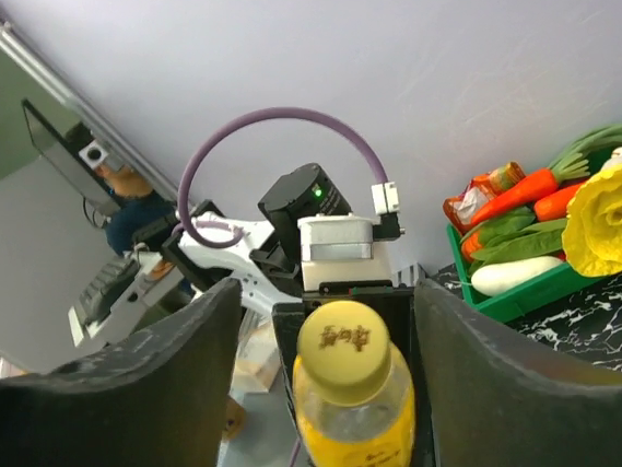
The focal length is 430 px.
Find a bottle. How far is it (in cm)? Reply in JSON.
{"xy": [351, 376], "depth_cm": 13.6}
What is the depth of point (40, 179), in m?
2.19
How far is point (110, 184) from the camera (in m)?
0.84
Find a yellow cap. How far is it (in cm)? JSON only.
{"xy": [344, 353], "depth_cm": 13.8}
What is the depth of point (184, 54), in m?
0.72
